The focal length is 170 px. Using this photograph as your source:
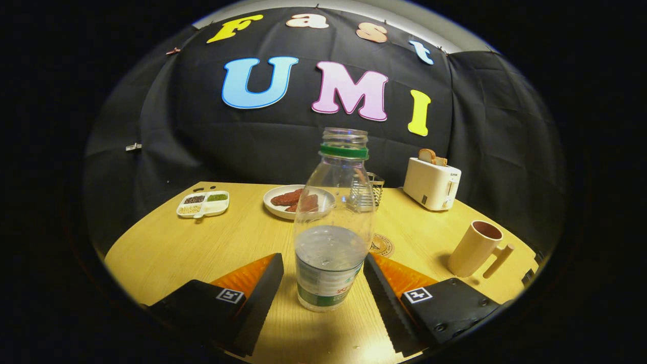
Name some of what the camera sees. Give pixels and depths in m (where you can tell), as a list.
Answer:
- white toaster (432, 183): 0.461 m
- round coaster (382, 246): 0.279 m
- small divided dish (202, 204): 0.326 m
- beige cup (475, 248)
- white plate (281, 208)
- wooden table (165, 248)

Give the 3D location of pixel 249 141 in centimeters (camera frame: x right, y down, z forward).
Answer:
(-27.5, -17.6, 56.2)

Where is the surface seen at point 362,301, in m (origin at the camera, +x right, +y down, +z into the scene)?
(0.048, 0.171, 0.153)

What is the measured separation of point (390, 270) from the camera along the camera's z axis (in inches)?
3.94

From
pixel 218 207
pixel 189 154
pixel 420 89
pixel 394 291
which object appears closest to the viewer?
pixel 394 291

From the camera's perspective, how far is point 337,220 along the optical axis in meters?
0.096

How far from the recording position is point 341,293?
0.382 ft

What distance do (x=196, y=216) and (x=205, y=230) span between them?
0.052 metres

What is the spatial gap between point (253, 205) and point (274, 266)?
1.079 feet

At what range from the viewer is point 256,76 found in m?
0.485

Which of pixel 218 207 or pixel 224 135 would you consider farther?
pixel 224 135

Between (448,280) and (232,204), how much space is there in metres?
0.467

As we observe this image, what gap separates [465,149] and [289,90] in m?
1.155

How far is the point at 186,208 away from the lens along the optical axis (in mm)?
297

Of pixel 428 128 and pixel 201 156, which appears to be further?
pixel 428 128

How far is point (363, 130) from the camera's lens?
2.220 ft

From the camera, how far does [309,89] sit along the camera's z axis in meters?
0.563

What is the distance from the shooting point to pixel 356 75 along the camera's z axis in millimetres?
595
